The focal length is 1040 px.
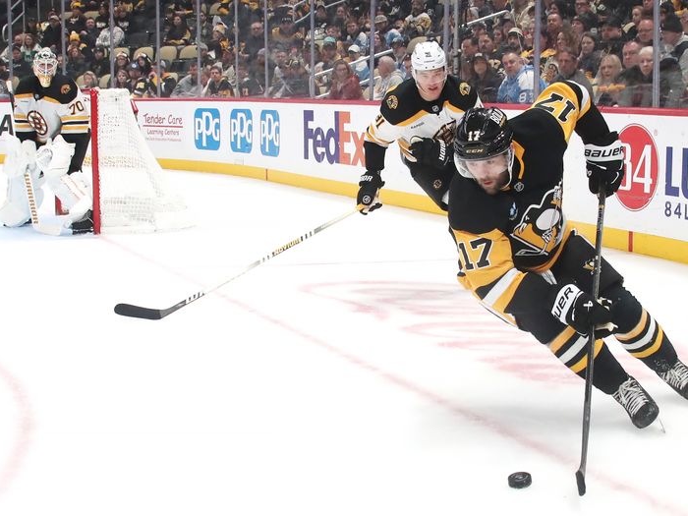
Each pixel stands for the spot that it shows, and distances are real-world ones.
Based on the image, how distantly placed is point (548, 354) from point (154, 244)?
148 inches

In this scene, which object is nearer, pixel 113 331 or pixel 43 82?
pixel 113 331

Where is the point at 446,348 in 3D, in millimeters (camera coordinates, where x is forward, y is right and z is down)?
(4190, 416, 366)

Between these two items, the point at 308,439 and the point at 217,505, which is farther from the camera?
the point at 308,439

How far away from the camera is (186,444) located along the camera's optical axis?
3.06 meters

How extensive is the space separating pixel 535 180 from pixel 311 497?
1.16m

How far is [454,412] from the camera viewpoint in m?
3.33

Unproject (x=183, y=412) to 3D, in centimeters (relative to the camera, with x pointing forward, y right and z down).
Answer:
(340, -52, 50)

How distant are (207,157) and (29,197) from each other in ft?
16.9

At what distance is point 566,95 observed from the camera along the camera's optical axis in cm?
339

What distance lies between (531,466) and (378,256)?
3.82 meters

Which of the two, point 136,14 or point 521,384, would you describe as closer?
point 521,384

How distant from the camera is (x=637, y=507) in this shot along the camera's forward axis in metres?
2.47

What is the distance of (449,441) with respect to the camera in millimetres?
3033

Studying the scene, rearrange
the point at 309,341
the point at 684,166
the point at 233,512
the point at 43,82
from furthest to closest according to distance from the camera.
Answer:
the point at 43,82 > the point at 684,166 > the point at 309,341 > the point at 233,512

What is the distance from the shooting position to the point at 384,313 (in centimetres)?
490

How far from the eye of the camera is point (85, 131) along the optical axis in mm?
7676

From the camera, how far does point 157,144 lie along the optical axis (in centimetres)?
1354

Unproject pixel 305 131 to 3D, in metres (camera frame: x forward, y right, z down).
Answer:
(10.55, -0.39, -1.29)

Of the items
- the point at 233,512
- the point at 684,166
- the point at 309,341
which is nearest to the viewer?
the point at 233,512

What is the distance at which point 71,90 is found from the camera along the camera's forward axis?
7.62m

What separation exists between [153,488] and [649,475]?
50.7 inches

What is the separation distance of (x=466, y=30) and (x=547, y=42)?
105cm
